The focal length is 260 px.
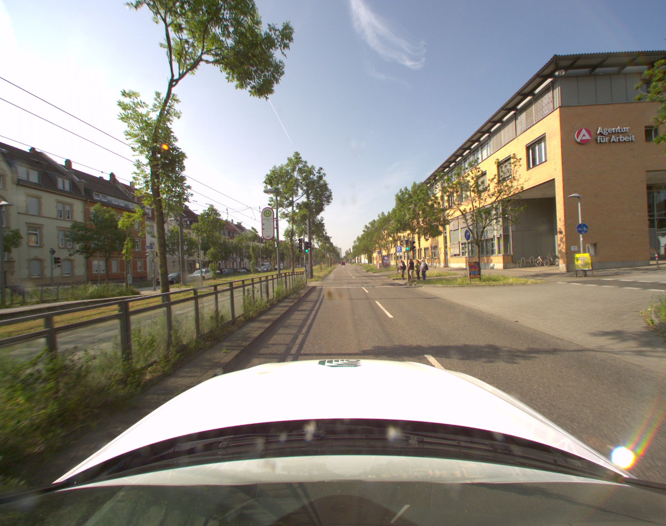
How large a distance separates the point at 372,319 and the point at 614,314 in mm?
5780

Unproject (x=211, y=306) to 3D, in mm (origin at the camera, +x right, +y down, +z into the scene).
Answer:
(-2233, 783, 4791)

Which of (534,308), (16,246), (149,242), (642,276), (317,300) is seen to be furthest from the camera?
(149,242)

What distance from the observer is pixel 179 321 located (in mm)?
3638

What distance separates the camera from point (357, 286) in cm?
1693

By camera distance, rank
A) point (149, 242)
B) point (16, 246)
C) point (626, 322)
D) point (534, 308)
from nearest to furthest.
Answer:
point (626, 322)
point (534, 308)
point (16, 246)
point (149, 242)

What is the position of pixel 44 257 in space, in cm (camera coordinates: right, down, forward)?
(-3396, -59, 3084)

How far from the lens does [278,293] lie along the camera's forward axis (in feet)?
31.3

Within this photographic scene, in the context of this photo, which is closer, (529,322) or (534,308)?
(529,322)

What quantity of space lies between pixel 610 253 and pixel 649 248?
8.42 feet

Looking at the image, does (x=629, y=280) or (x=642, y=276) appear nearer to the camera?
(x=629, y=280)

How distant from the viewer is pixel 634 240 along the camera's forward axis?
675 inches

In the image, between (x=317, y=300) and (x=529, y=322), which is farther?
(x=317, y=300)

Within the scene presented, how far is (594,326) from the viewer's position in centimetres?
545

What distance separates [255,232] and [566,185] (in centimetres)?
3757

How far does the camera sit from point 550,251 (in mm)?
23940

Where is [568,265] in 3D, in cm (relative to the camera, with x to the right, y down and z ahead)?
(1590, 18, 1731)

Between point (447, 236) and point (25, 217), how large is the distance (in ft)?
169

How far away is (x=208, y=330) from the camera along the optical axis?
4.69m

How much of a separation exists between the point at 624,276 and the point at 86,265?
5330 cm

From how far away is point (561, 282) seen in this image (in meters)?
12.2

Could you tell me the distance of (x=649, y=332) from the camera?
471cm

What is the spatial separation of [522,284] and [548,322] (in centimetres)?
758
